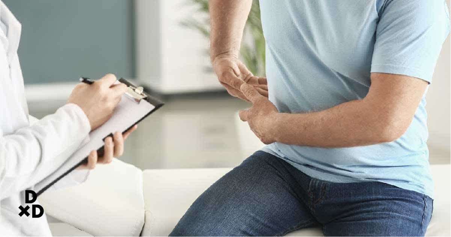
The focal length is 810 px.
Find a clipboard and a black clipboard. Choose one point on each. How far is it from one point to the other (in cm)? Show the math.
Clipboard: pixel (117, 122), depth ≈ 146.7 cm
Black clipboard: pixel (129, 95), depth ≈ 149.2 cm
Offset in the image plane ≈ 5.3 cm
Depth offset = 149.2 - 146.7 = 2.5 cm
Distance = √(offset in the image plane² + depth offset²) = √(5.3² + 2.5²) = 5.9 cm
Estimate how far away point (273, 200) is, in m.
1.75
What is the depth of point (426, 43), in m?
1.57
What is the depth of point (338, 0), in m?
1.69
